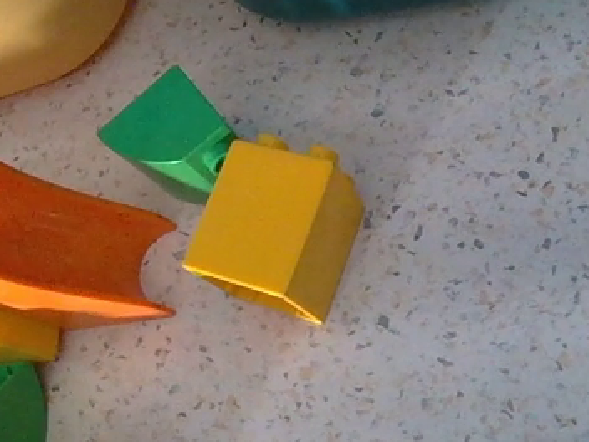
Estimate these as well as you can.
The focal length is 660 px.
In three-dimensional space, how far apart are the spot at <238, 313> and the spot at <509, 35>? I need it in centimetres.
12.1 cm
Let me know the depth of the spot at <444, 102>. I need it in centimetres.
20.4 cm
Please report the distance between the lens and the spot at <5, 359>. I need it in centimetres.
20.9 cm
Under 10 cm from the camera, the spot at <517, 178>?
no
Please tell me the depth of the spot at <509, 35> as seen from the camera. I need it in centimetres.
20.4 cm
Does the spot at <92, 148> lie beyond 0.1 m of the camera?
yes
